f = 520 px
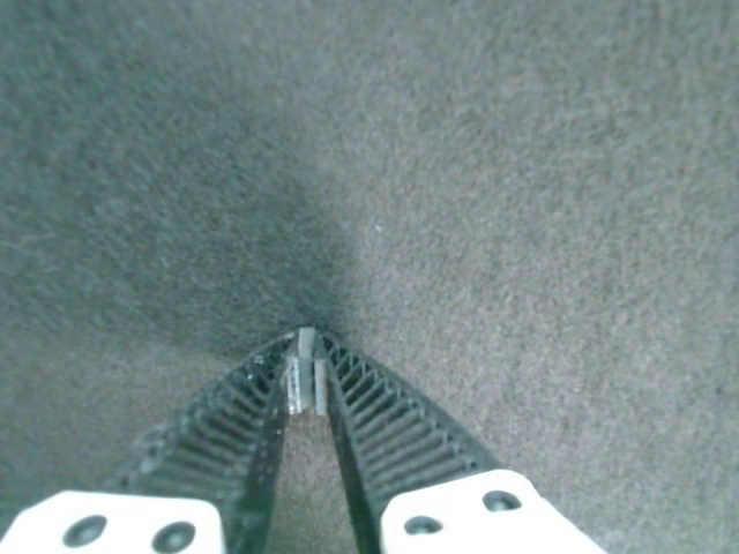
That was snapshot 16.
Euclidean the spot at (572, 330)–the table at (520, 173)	47 mm.
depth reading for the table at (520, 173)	130 mm.
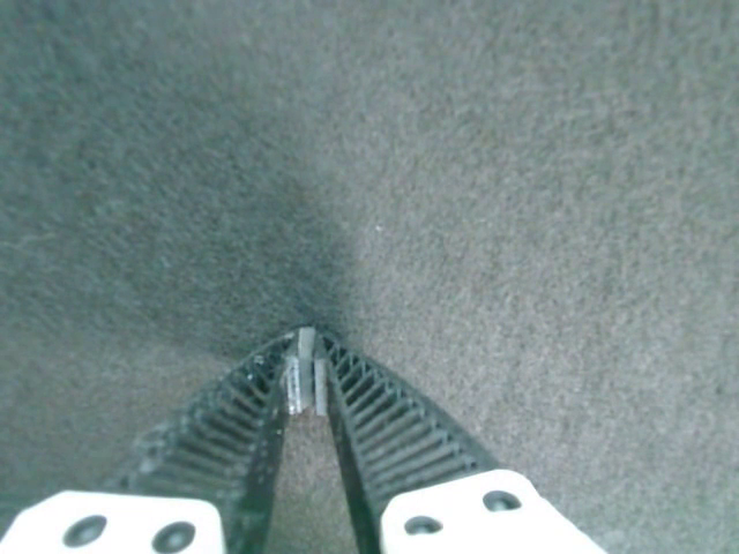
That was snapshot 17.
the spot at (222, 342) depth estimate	139 mm.
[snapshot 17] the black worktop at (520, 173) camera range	128 mm.
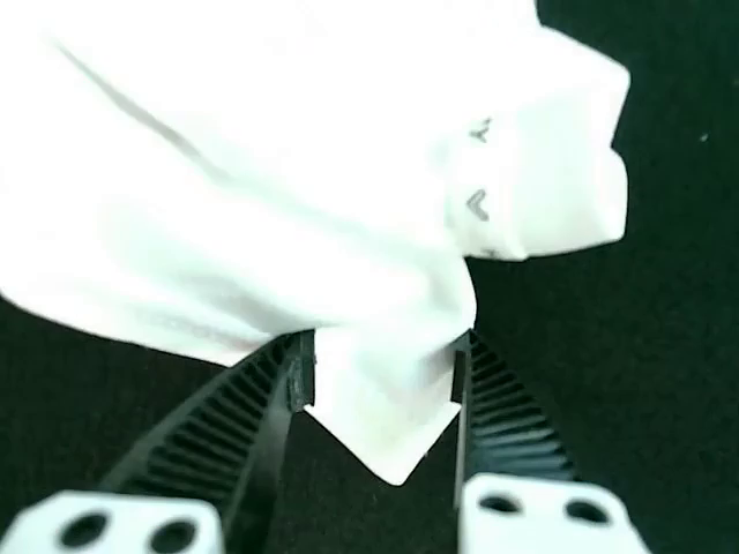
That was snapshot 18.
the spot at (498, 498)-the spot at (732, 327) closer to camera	The spot at (498, 498).
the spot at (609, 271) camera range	133 mm.
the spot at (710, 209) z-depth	126 mm.
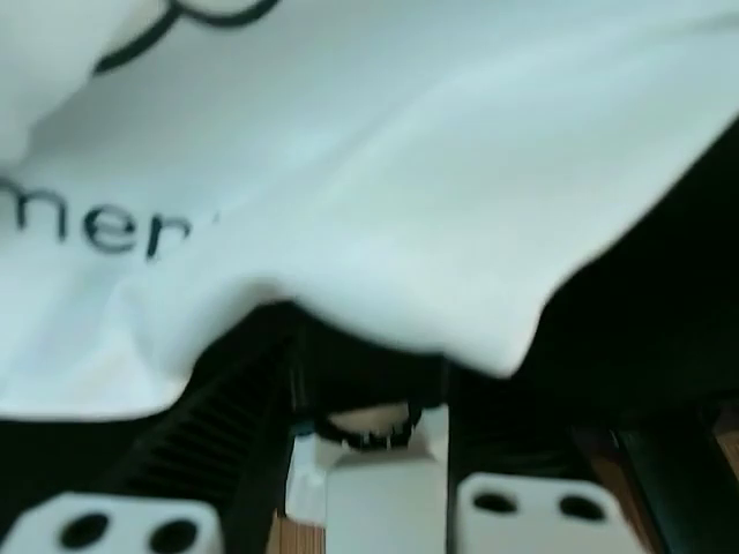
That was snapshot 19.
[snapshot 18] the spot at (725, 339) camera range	134 mm.
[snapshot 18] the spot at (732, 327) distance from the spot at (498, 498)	96 mm.
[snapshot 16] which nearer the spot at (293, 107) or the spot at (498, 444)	The spot at (293, 107).
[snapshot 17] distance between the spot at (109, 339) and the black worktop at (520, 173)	113 mm.
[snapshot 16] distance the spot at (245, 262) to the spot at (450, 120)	62 mm.
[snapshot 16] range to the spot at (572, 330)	144 mm.
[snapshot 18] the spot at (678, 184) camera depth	125 mm.
